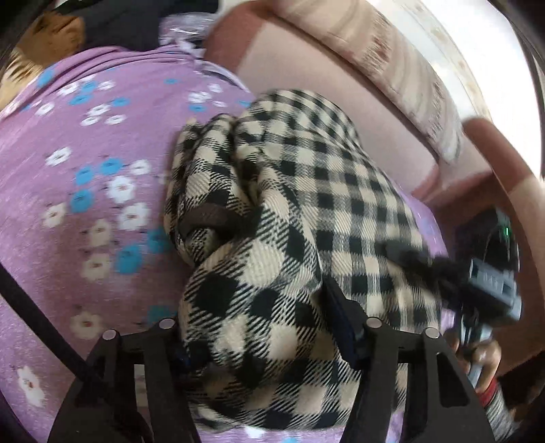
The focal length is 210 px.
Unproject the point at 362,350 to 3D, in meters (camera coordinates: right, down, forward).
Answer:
(0.035, 0.047, 0.065)

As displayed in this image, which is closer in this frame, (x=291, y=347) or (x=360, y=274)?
(x=291, y=347)

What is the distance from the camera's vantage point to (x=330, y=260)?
0.135 metres

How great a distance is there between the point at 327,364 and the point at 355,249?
0.288 ft

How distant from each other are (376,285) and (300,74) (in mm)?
410

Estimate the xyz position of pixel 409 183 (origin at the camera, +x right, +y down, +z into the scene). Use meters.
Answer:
(0.439, -0.139, 0.554)

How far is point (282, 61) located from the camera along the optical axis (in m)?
0.321

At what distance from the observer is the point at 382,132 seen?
0.434 meters

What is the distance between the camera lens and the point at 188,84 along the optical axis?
254mm

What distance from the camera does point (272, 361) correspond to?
7.4cm

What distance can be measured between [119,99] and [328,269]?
28.8 centimetres

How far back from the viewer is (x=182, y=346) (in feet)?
0.218

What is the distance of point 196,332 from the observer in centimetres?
6.8

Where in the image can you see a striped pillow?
(402, 68)

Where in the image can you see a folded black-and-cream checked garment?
(306, 211)

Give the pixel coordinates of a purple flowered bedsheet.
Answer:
(85,177)

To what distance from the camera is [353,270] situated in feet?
0.448

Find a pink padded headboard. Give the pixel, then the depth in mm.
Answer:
[324, 78], 348 mm

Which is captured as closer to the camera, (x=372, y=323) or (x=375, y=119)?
(x=372, y=323)

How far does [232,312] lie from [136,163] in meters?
0.156

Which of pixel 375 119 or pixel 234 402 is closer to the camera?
pixel 234 402
